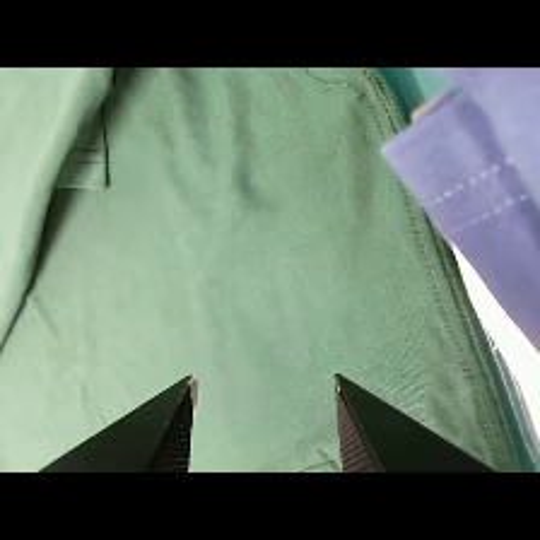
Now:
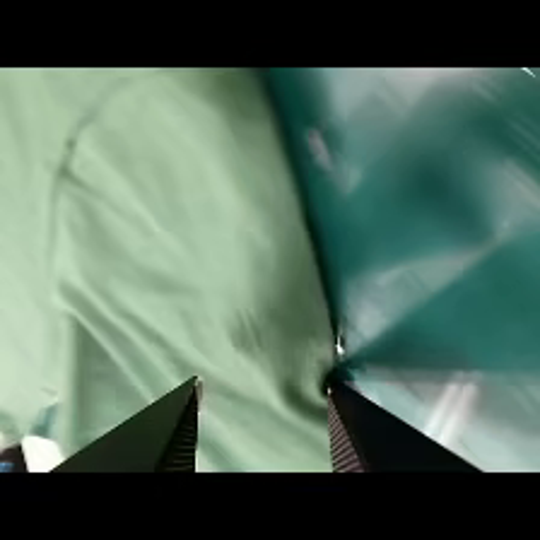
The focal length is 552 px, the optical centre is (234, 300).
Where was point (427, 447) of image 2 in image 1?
on the gripper
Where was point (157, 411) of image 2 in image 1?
on the gripper
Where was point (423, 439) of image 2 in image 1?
on the gripper
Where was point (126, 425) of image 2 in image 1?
on the gripper
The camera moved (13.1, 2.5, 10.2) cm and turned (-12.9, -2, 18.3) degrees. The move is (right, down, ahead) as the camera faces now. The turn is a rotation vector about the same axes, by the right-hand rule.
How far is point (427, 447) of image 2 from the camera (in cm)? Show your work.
Match in image 1: it moves with the camera, so can't triangulate
Depth ≈ 11.4 cm
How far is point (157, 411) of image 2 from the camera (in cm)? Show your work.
Match in image 1: it moves with the camera, so can't triangulate
Depth ≈ 13.7 cm
